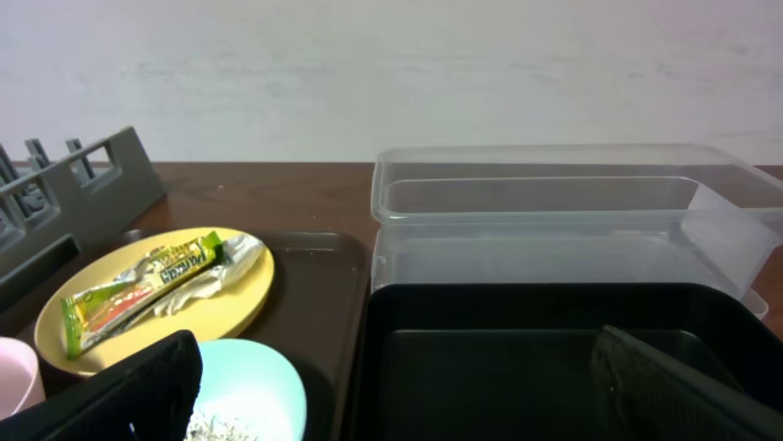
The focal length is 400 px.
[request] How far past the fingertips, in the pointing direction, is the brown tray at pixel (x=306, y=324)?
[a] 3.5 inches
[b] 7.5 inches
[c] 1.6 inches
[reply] [b]
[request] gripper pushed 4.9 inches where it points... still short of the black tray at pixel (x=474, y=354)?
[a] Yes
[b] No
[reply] [a]
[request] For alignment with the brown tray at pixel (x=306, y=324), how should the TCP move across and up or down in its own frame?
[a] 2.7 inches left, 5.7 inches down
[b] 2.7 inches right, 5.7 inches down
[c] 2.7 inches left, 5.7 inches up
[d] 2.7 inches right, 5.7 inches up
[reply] [a]
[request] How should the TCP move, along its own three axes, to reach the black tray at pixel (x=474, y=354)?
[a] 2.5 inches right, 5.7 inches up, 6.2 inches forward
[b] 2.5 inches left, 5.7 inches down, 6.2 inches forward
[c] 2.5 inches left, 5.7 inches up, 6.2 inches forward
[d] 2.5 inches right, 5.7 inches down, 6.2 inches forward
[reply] [d]
